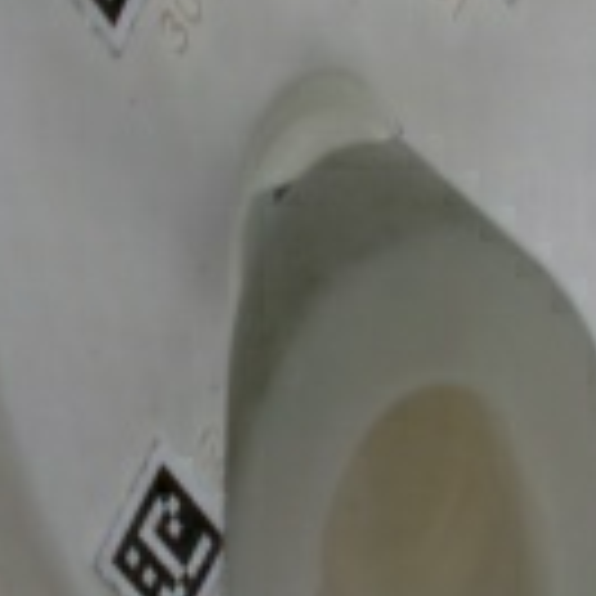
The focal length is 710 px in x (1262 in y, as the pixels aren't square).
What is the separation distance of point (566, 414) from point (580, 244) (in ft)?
0.376

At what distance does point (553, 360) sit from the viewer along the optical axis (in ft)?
0.216

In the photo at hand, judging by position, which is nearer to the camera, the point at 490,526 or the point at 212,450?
the point at 490,526

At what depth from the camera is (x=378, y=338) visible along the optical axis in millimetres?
64

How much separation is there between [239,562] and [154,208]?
109 mm

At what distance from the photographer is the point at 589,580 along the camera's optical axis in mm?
69

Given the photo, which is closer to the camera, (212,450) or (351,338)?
(351,338)

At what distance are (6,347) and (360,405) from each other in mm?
131

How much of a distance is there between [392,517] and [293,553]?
0.019 meters

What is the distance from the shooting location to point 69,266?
0.560 feet

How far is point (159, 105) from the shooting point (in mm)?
164

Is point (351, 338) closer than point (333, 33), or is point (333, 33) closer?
point (351, 338)

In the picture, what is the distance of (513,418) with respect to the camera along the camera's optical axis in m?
0.066

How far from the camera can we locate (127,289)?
172 mm

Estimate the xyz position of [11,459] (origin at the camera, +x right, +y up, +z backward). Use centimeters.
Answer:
(-6.8, -2.2, -17.9)

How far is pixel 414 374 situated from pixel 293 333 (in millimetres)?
11

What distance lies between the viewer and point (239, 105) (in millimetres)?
164

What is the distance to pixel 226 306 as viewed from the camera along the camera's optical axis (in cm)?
17.3

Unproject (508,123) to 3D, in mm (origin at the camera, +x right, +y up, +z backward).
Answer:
(50, 24, -165)

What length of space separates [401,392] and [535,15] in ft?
0.374

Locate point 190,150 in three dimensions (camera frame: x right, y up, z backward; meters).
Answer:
(-0.024, 0.019, -0.166)
